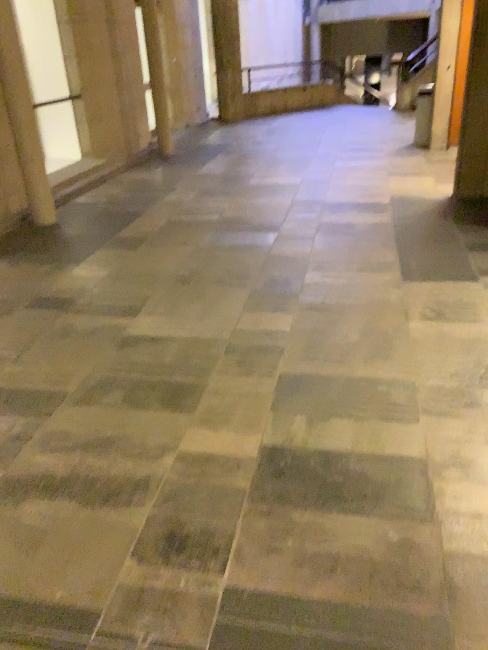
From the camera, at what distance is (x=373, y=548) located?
1.60 metres

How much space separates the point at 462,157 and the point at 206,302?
111 inches

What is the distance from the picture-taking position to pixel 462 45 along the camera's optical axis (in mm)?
4500

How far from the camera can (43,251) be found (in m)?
4.28

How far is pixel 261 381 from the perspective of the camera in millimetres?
2449

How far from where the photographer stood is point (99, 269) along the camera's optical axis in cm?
385

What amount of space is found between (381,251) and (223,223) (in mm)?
1453

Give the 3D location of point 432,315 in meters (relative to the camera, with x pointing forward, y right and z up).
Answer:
(2.96, 1.03, 0.02)

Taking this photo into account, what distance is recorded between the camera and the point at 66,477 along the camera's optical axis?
195cm

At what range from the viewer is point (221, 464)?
1971 millimetres

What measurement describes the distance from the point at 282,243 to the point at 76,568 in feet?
9.74

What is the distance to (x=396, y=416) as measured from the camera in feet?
7.11

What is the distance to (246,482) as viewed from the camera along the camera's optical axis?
6.16ft

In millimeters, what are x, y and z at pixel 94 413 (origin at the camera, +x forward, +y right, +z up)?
(2291, -630, -406)

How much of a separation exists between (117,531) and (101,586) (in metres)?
0.20

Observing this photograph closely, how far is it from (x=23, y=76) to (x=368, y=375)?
4.00 meters

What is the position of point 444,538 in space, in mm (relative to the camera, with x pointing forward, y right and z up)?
(1627, 607, -663)

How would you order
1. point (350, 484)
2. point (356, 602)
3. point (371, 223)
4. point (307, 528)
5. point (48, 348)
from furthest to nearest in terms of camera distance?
point (371, 223)
point (48, 348)
point (350, 484)
point (307, 528)
point (356, 602)

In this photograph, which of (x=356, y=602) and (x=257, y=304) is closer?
(x=356, y=602)

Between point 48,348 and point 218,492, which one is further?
point 48,348

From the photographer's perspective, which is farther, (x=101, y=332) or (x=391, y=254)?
(x=391, y=254)

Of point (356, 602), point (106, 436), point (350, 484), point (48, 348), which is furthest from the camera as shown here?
point (48, 348)

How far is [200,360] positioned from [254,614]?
136 cm
